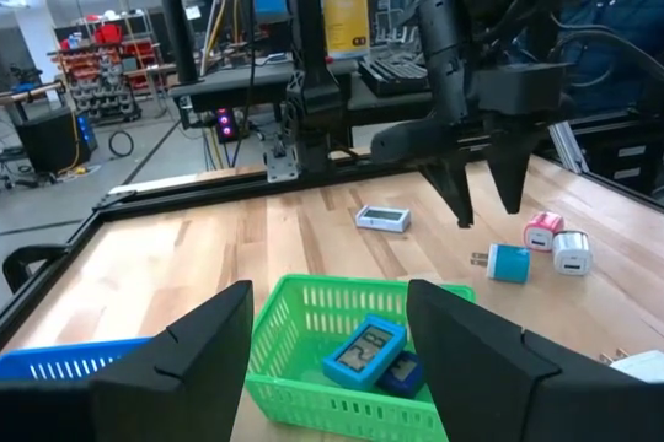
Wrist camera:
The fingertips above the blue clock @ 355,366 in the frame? Yes.
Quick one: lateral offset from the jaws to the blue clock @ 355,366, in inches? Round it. right 1
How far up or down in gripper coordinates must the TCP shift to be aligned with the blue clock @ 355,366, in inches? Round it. down 5
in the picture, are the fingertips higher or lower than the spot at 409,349 Higher.
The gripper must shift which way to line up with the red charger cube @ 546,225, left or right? right
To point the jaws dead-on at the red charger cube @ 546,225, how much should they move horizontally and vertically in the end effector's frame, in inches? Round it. right 10 and down 3
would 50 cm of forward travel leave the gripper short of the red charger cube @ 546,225 No.
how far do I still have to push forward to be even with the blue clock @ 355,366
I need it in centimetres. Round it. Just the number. 13
